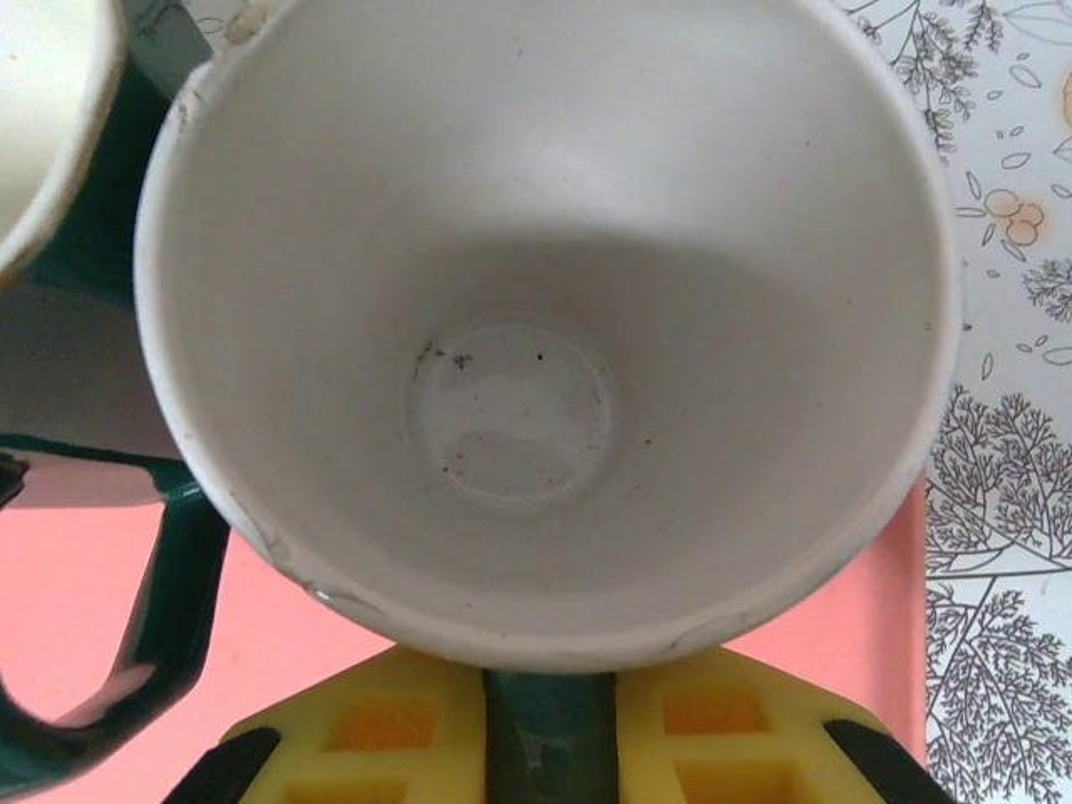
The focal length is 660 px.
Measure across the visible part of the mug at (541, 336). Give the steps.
Actual size ~ 7.9 cm
Opposite edges: (143, 336), (957, 336)
Apparent size = 957 - 143 = 814 px
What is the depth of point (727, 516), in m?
0.082
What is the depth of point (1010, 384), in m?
0.171
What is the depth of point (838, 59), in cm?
7.2
